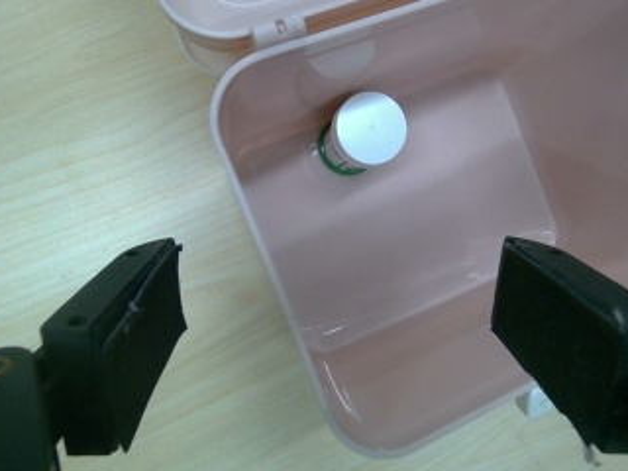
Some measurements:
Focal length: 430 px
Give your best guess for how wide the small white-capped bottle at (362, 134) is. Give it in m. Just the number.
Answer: 0.038
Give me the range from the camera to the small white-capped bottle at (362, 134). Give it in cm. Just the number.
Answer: 23.0
